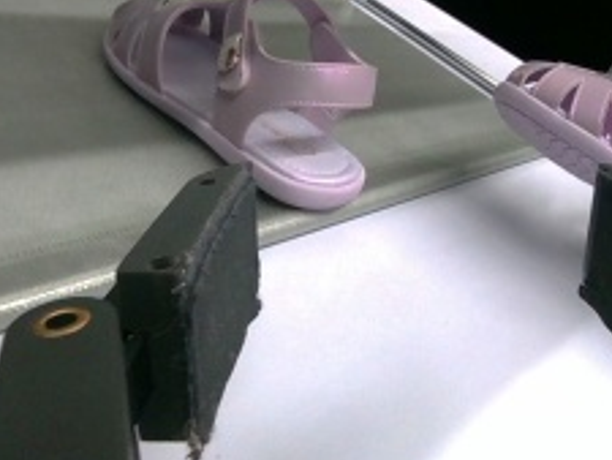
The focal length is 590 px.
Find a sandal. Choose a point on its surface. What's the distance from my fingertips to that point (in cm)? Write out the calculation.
Where the fingertips would meet: pixel (426, 200), depth ≈ 11.2 cm
Sandal: pixel (262, 104), depth ≈ 23.7 cm
Forward = object depth - fingertip depth = 23.7 - 11.2 = 12.5 cm
Right of the fingertips ≈ -5.4 cm
Down from the fingertips ≈ -3.1 cm
Distance = sqrt(forward^2 + right^2 + down^2) = sqrt(12.5^2 + (-5.4)^2 + (-3.1)^2) = 14.0 cm
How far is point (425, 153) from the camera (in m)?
0.350
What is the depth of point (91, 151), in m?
0.241
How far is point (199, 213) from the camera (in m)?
0.084
